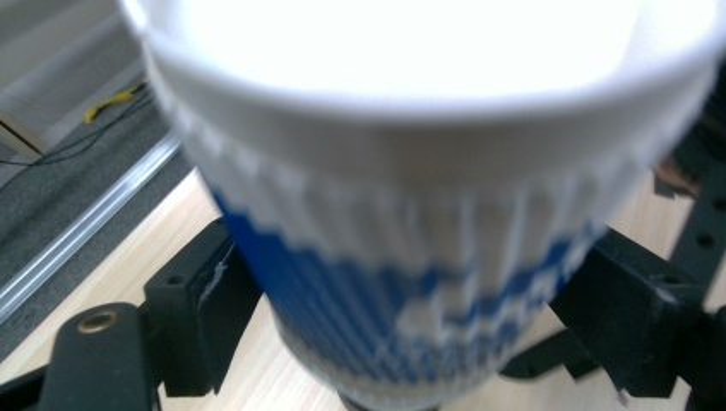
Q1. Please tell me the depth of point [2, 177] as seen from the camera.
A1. 50.4in, roughly.

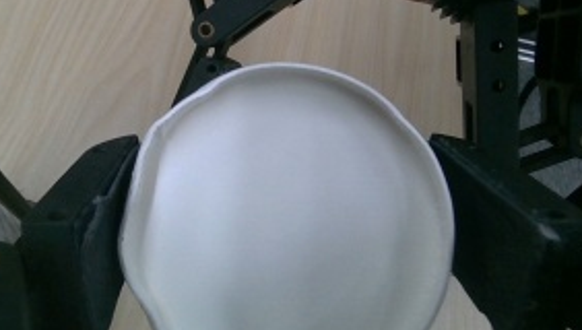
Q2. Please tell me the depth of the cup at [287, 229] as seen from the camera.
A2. 3.2in, roughly.

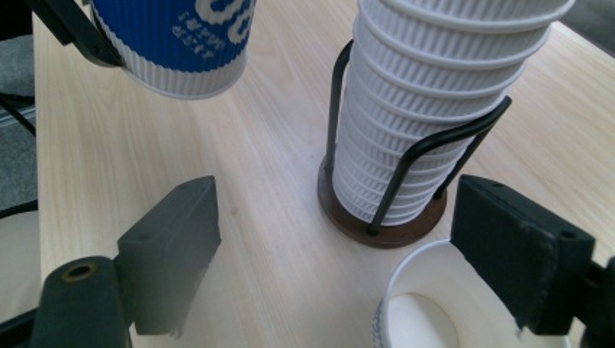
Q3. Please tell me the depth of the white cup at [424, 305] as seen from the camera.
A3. 8.9in, roughly.

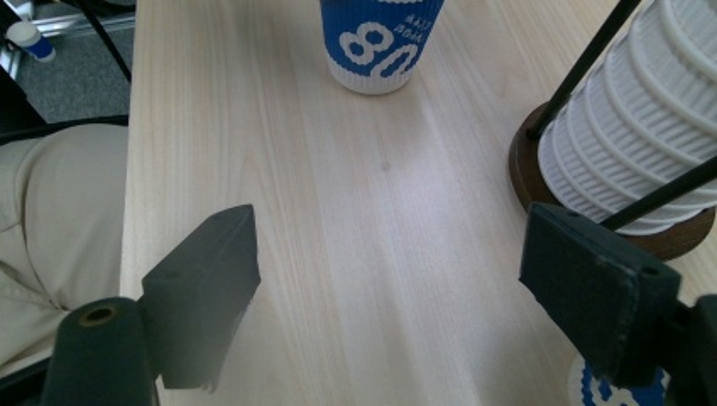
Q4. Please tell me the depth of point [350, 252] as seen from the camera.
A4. 7.7in, roughly.

